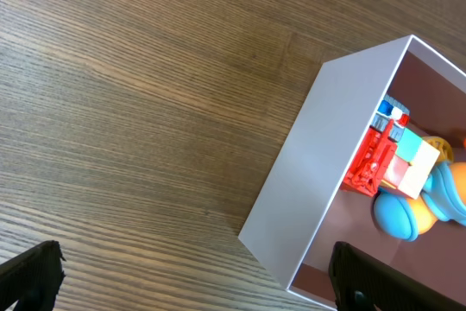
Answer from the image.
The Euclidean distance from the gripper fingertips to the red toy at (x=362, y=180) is 0.171 metres.
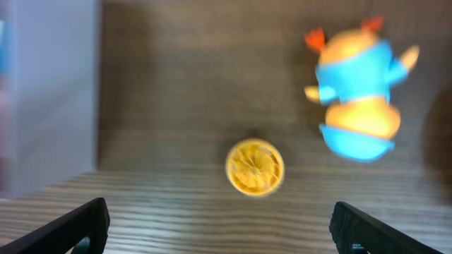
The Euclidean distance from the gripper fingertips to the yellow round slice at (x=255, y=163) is 0.111 metres.
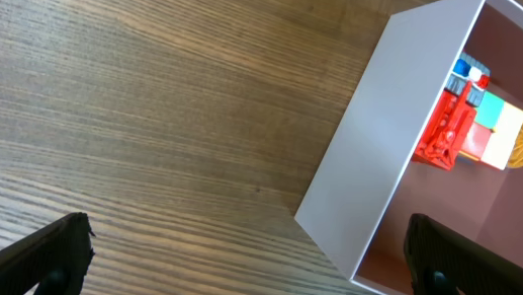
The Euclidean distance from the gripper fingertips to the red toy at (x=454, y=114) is 0.183 metres.
